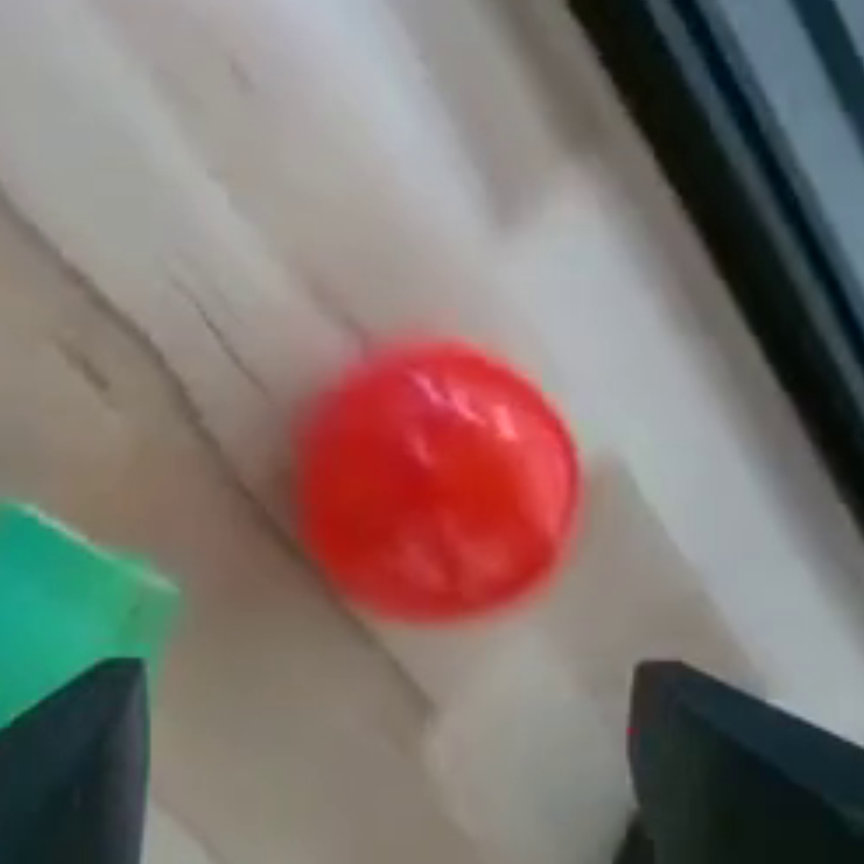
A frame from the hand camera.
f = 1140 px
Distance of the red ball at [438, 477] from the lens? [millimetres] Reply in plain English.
The red ball at [438, 477] sits 202mm from the camera.
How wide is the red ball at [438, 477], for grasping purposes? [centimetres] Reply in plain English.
The red ball at [438, 477] has a width of 5.3cm.
